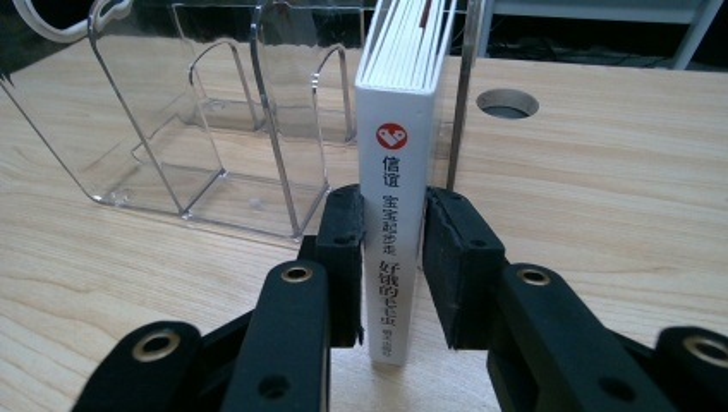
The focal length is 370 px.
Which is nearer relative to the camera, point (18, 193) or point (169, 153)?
point (169, 153)

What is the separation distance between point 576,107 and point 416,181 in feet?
0.912

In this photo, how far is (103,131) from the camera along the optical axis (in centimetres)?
25.7

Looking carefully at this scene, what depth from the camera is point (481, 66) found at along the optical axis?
0.364 metres

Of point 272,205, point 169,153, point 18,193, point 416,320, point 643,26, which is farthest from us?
point 643,26

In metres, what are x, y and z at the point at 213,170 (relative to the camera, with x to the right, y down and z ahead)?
(-0.102, -0.024, 0.254)

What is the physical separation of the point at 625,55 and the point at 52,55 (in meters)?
2.088

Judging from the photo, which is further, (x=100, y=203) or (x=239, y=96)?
(x=239, y=96)

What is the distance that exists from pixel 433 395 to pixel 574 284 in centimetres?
9.2

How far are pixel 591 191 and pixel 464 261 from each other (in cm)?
20.1

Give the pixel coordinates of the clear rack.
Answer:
[213, 129]

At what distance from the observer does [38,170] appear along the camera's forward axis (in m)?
0.289

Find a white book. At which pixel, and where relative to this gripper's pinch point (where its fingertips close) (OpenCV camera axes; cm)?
[395,196], offset (-0.1, -0.9, -2.4)

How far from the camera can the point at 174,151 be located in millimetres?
216

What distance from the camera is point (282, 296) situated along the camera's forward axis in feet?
0.213

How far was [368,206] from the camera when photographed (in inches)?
3.62

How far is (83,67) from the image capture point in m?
0.235

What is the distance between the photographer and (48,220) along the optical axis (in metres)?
0.248

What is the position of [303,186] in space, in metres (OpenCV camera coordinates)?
(-0.033, -0.011, 0.204)
